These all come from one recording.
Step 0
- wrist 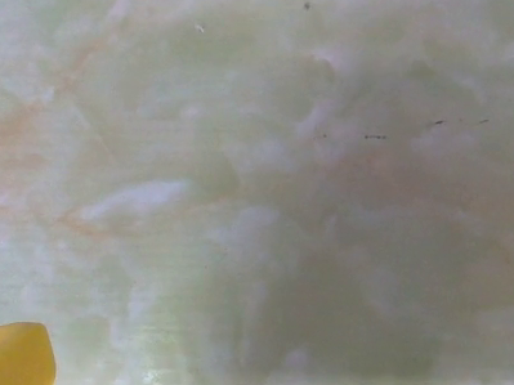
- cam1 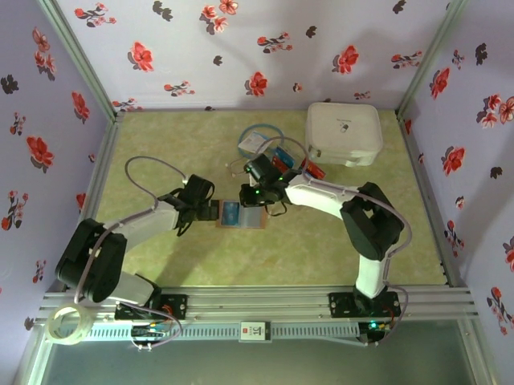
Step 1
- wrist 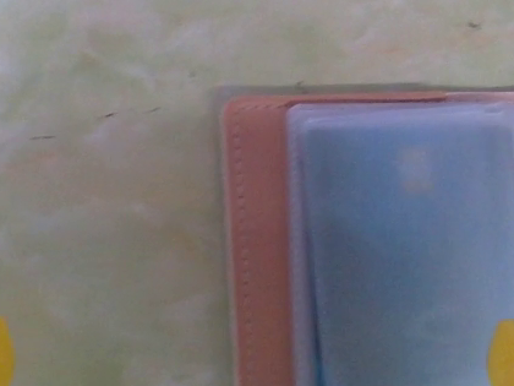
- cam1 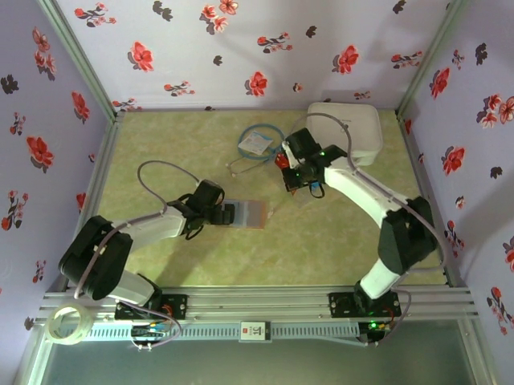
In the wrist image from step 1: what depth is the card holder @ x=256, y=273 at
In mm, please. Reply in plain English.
Approximately 121 mm.
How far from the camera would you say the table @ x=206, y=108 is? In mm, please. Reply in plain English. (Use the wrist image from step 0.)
138 mm, roughly.
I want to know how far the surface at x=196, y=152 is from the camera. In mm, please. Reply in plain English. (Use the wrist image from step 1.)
It's 123 mm away.
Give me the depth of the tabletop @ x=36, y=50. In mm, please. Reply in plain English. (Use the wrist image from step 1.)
It's roughly 119 mm from the lens.
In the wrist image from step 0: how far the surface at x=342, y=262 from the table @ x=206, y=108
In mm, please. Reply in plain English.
I'd say 54 mm.
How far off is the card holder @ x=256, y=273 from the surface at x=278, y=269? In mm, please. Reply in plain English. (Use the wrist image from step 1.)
The distance is about 6 mm.
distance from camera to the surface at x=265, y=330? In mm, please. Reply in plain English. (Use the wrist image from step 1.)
Approximately 121 mm.
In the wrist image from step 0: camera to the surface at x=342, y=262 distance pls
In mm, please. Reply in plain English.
Around 132 mm.
